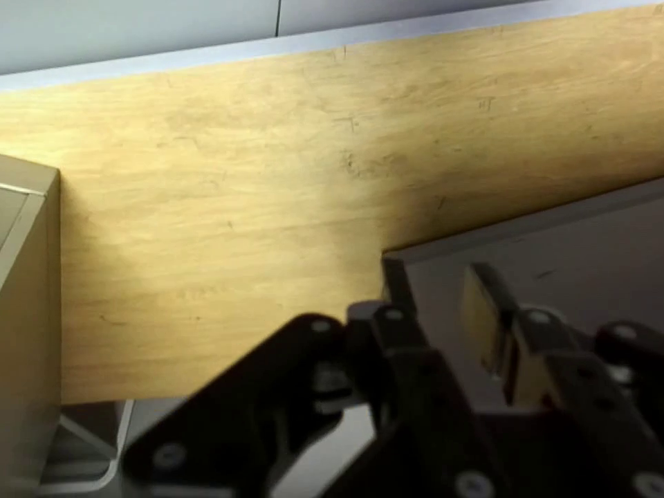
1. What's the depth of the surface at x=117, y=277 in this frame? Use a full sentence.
In this image, the depth of the surface at x=117, y=277 is roughly 0.608 metres.
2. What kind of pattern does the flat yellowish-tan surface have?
Wood grain
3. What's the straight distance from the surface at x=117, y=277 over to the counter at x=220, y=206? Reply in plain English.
Straight-line distance, the surface at x=117, y=277 to the counter at x=220, y=206: 0.184 metres.
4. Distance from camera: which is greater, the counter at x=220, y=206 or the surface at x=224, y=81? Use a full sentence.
Looking at the counter at x=220, y=206 and the surface at x=224, y=81, the one further back is the counter at x=220, y=206.
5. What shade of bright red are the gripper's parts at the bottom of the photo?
They're black, not red
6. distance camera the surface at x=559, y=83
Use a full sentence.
From the lens, the surface at x=559, y=83 is about 0.421 metres away.
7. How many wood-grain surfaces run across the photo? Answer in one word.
One
